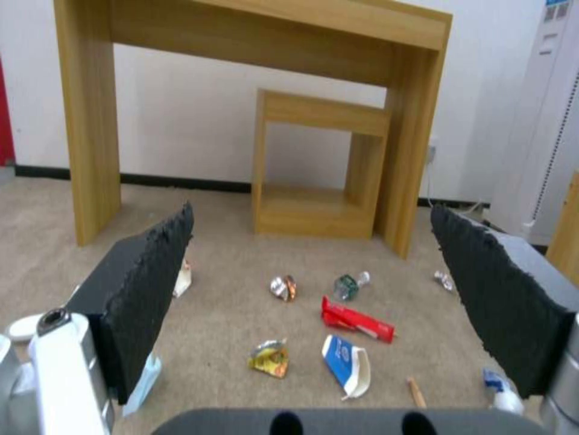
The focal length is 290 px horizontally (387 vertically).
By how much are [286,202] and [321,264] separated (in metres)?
0.361

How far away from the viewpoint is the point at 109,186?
4.027ft

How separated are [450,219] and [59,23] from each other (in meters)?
1.148

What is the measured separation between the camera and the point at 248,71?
158.6 cm

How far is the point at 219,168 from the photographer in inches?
65.71

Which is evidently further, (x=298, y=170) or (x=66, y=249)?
(x=298, y=170)

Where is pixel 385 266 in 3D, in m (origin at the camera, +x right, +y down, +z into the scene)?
(0.401, 0.153, 1.209)

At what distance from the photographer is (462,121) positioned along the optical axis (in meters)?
1.879

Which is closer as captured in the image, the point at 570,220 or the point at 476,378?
the point at 476,378

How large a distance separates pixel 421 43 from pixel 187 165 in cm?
124.5

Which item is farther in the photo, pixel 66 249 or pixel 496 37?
pixel 496 37

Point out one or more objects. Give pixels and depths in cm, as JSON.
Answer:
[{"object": "blue-white carton", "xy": [348, 365], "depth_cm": 69.7}, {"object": "flat red carton", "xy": [356, 319], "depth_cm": 85.0}, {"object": "yellow wrapper", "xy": [269, 357], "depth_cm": 70.2}, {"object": "crushed can", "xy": [284, 287], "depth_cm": 93.8}, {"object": "small bottle", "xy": [348, 285], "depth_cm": 97.8}]

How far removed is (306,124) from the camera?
1.235m

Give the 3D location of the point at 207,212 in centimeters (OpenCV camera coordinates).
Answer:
(-40.7, -1.9, 141.3)

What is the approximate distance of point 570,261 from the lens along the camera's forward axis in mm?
1210

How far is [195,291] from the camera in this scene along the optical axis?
3.003ft

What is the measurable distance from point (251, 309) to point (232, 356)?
16.5 cm

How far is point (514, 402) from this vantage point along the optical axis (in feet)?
2.135
